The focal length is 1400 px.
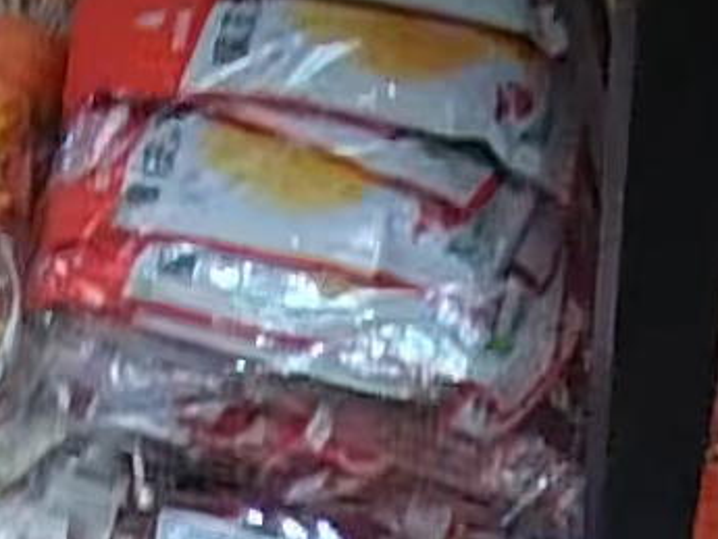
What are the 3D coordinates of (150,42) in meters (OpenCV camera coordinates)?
(-0.082, -0.088, 0.555)

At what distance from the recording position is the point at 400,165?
0.55 metres

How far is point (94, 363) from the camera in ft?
1.79

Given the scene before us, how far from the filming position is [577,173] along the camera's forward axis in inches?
21.79

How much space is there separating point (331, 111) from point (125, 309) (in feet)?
0.36

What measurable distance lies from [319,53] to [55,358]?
15.9 cm

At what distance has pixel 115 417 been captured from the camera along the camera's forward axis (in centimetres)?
55.2

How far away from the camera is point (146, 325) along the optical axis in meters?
0.54

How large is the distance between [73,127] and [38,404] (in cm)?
11.3

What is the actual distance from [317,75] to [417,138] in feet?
0.15

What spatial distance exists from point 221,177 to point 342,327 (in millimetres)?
73

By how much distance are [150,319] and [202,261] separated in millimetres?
34

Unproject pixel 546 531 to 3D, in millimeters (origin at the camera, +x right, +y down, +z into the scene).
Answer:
(77, 108, 575)

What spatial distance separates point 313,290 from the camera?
20.71 inches

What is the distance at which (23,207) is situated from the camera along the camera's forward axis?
55.7cm

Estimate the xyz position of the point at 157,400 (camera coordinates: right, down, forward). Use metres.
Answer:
(-0.080, 0.052, 0.548)

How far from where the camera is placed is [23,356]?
554mm

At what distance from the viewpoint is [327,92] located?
1.799 feet
